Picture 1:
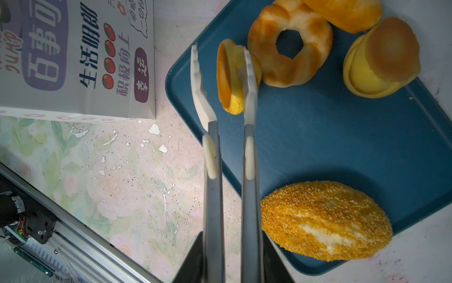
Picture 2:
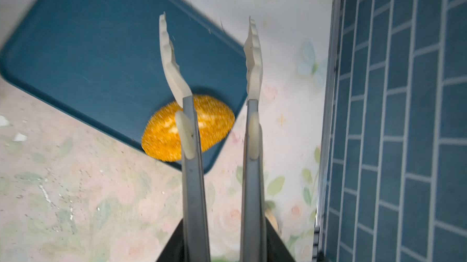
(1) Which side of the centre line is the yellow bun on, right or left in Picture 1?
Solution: right
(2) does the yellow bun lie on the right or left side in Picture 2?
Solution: left
